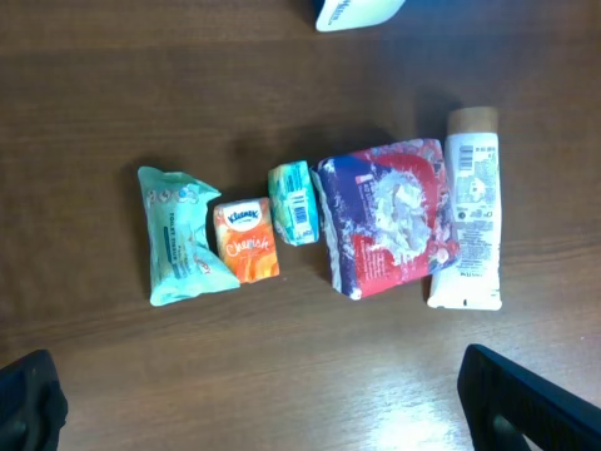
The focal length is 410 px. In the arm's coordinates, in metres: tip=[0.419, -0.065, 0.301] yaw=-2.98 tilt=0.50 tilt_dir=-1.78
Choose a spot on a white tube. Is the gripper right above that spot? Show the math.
White tube: pixel (465, 288)
Spot straight below the gripper: (199, 266)
Gap right in the picture ~ 0.282 m
Gap up in the picture ~ -0.028 m
Picture right, in the arm's axes = (cos(yaw), sin(yaw)) = (cos(-2.98), sin(-2.98)) = (-0.987, -0.161)
Picture up, in the arm's axes = (-sin(yaw), cos(yaw)) = (0.161, -0.987)
Move = gap right * picture right + gap up * picture up = 0.282 * (-0.987, -0.161) + (-0.028) * (0.161, -0.987) = (-0.283, -0.018) m
Goal = tip + move = (0.419, -0.065) + (-0.283, -0.018) = (0.136, -0.083) m
Length of the move = sqrt((-0.283)**2 + (-0.018)**2) = 0.284 m
Lined up (within 0.02 m)? 0.284 >= 0.02, so no
